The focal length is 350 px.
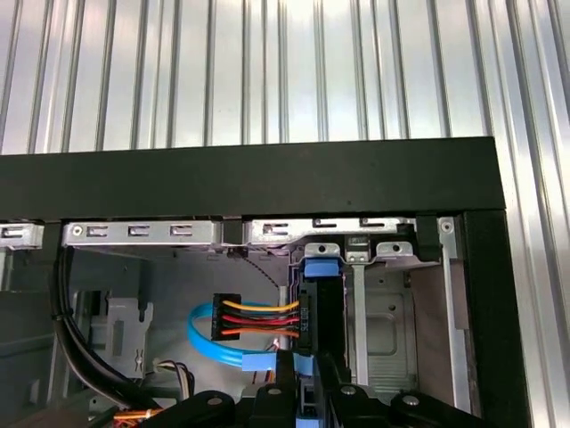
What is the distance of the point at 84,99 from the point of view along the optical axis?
39.1 cm

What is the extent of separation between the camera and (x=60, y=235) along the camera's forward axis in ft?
0.591

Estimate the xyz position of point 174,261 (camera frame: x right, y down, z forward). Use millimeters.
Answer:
(-108, 42, 343)

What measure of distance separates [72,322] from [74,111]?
0.915 feet

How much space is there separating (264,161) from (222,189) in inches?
0.95

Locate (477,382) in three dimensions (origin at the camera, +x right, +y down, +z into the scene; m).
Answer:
(0.080, 0.068, 0.144)

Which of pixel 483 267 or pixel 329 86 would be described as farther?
pixel 329 86

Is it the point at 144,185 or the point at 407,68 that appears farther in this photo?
the point at 407,68

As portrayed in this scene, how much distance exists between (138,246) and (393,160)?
136 mm

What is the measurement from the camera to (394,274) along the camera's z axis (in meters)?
0.318

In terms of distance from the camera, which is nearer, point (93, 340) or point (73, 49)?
point (93, 340)

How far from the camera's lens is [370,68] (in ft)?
1.202

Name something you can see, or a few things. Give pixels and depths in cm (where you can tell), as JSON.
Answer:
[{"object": "cables", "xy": [259, 322]}, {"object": "disk", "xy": [320, 308], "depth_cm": 17.4}]

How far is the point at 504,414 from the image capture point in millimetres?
140

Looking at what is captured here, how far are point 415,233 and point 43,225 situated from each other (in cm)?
18.9

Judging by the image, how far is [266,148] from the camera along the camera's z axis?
0.563 ft

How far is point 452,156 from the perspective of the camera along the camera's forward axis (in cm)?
16.2

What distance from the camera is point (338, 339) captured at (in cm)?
17.1
